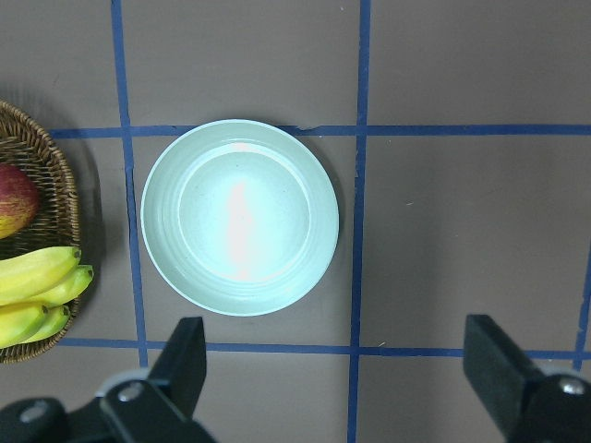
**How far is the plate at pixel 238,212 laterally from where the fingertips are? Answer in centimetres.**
8.3 to the left

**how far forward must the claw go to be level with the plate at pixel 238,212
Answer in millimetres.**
282

